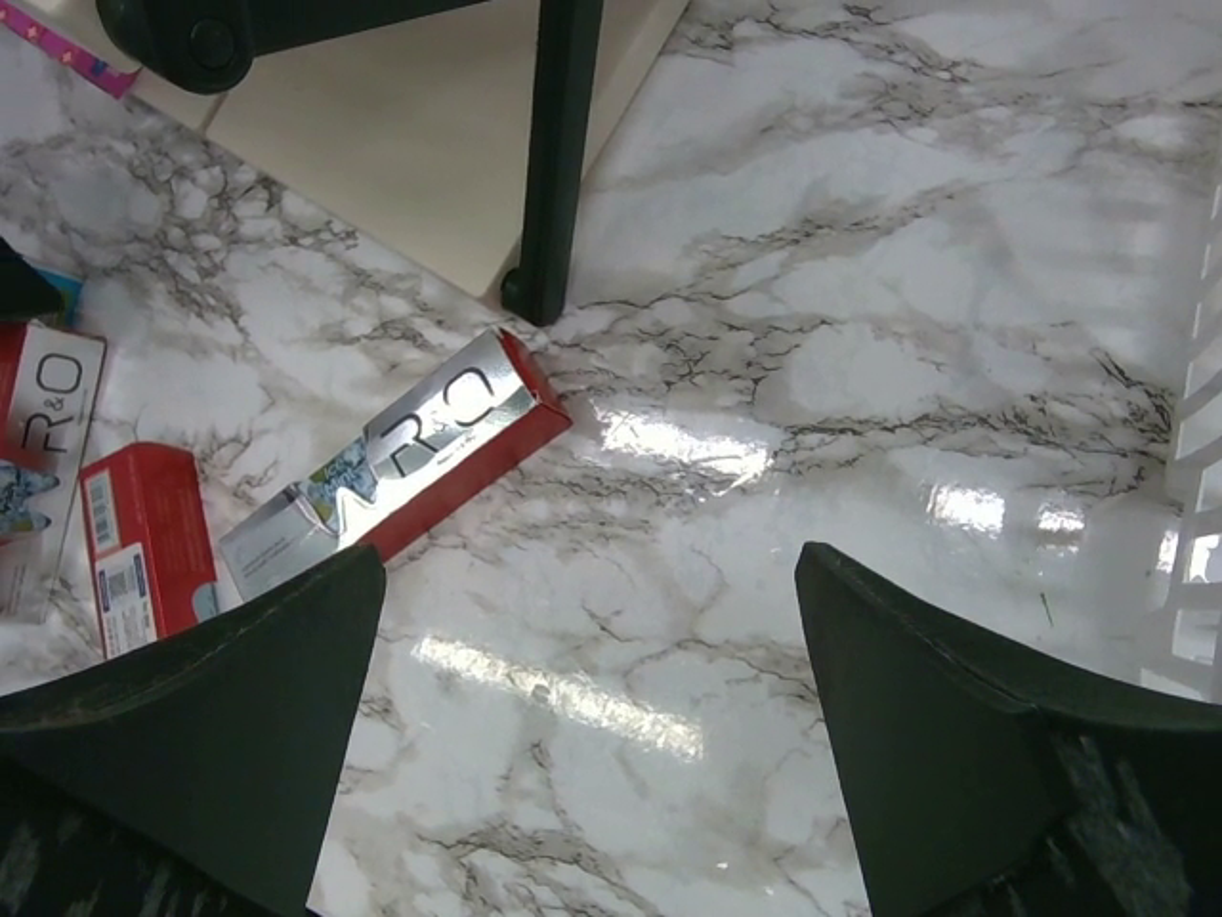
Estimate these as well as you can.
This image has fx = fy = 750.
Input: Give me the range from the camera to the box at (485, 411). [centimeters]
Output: ~34.1 centimeters.
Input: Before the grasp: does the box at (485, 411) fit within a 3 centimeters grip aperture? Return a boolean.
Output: False
